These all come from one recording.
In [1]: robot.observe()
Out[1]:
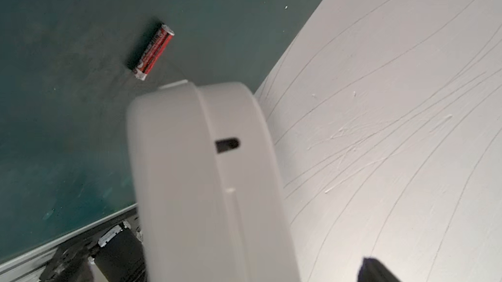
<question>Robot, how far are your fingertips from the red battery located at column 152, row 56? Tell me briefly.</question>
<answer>Something like 20.7 centimeters.</answer>
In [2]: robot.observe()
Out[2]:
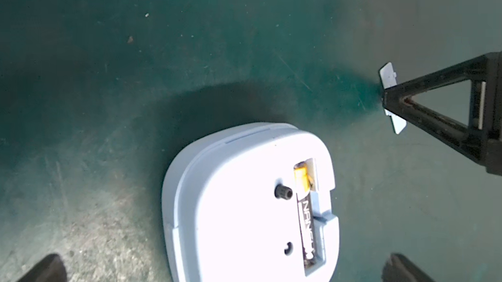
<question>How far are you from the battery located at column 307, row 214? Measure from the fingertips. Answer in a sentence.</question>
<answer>Distance is 8.7 centimeters.</answer>
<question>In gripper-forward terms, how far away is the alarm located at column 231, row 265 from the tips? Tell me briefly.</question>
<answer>Around 3.4 centimeters forward.</answer>
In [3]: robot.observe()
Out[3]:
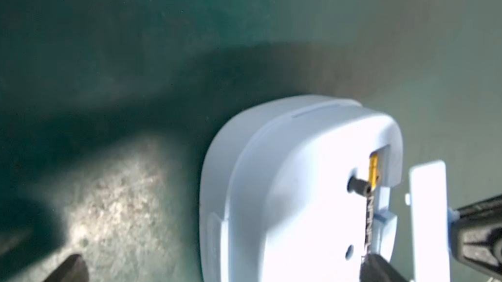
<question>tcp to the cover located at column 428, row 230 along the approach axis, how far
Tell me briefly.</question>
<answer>About 3.4 centimeters, forward only.</answer>
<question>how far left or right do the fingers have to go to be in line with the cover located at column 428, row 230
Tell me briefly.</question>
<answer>Approximately 8.4 centimeters to the right.</answer>
